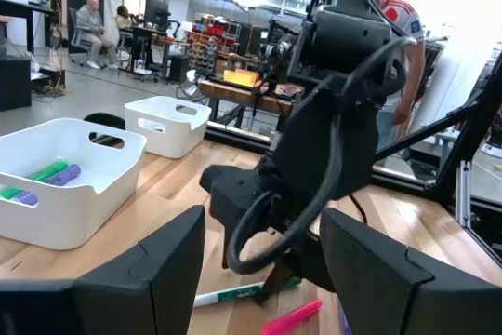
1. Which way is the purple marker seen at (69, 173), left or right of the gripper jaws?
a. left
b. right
a.
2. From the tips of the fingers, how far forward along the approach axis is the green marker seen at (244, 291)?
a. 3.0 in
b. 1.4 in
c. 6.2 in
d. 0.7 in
c.
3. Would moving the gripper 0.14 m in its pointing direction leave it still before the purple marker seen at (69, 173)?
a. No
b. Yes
b.
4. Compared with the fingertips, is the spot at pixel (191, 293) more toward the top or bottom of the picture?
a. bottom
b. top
a.
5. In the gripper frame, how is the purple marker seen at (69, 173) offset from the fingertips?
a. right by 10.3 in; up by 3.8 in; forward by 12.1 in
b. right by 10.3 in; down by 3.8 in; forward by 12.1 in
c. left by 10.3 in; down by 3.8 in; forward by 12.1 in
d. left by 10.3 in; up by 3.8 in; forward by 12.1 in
c.
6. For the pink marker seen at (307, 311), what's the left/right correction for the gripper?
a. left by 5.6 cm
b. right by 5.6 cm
b.
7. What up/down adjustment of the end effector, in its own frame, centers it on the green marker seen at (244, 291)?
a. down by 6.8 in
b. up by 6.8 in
a.
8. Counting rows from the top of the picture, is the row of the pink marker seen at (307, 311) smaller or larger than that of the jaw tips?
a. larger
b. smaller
a.
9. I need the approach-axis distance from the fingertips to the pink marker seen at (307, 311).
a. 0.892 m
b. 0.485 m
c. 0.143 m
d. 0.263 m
c.
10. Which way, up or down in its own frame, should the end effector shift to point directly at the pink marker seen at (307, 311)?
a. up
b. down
b.
